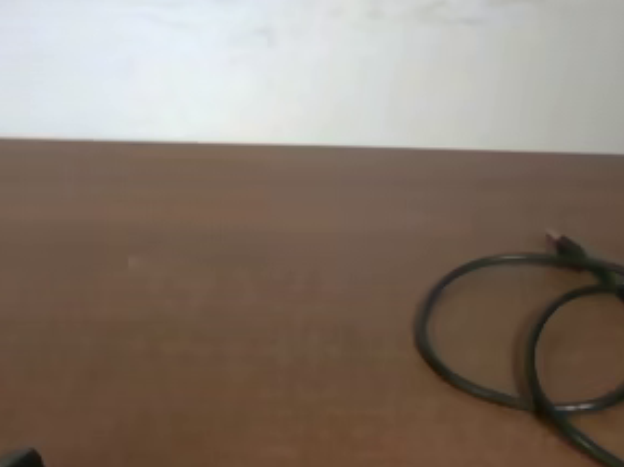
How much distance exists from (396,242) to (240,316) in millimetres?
129

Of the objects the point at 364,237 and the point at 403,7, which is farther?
the point at 403,7

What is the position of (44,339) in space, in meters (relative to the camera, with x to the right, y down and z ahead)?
(-0.144, 0.058, 0.405)

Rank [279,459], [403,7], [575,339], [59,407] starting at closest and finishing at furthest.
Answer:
[279,459] → [59,407] → [575,339] → [403,7]

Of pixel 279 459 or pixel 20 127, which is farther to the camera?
pixel 20 127

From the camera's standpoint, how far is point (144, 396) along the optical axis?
1.182 feet

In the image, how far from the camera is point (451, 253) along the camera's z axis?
0.469 meters

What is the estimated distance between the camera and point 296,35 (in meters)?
0.585

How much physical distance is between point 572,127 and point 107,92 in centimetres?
40.2

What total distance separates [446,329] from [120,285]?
20.0 cm

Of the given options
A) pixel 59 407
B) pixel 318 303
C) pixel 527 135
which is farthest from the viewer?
pixel 527 135

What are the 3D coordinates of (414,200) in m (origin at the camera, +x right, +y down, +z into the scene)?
(0.080, -0.025, 0.538)

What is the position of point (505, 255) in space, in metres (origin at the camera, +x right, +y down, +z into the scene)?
(0.129, 0.014, 0.457)

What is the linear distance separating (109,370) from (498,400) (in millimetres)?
200

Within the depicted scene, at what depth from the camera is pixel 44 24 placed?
603 millimetres

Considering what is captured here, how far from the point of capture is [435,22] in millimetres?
567

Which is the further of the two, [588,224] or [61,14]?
[61,14]

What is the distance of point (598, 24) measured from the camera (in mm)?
552

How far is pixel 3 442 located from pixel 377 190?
12.44 inches

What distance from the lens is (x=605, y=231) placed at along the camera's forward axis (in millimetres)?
490

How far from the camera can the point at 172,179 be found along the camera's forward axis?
581 millimetres

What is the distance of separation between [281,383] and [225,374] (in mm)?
30

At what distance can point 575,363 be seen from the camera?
36.6cm
